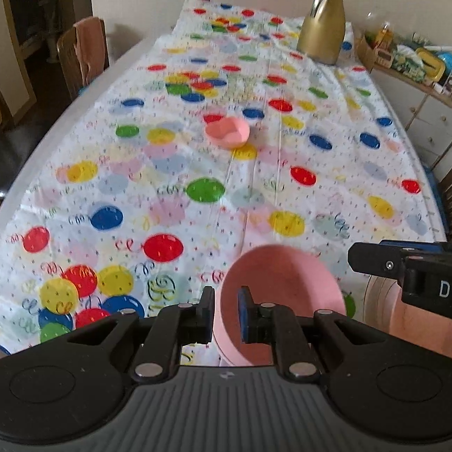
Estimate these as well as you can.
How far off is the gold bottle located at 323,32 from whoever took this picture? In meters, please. 0.579
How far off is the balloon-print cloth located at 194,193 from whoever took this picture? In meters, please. 0.354
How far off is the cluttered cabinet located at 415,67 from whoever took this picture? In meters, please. 0.689
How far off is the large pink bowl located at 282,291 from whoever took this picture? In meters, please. 0.185
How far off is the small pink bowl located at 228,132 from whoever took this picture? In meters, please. 0.422
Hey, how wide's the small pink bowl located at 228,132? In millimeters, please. 73
